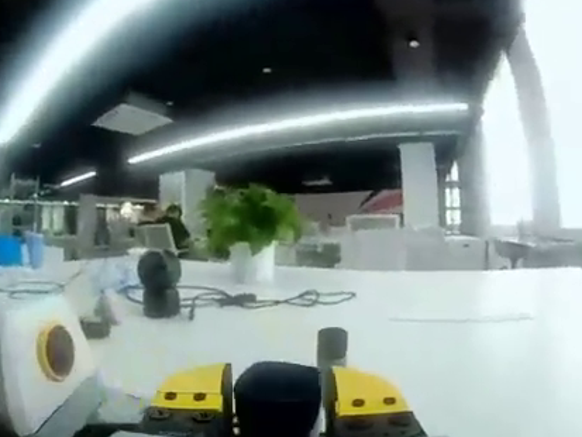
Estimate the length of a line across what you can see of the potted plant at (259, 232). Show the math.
True size ≈ 28.7 cm
Edge pixels: (209, 237), (301, 229)
Size in the image = sqrt((301 - 209)^2 + (237 - 229)^2) = 92 px
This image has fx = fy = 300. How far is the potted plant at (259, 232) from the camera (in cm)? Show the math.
Depth = focal length * true size / size in the image = 300 * 28.7 / 92 = 93.6 cm
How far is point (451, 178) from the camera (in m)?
4.975
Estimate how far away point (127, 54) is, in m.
2.288
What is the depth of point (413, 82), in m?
3.110
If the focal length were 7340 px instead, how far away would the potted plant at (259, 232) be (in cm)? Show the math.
Depth = focal length * true size / size in the image = 7340 * 28.7 / 92 = 2289.8 cm
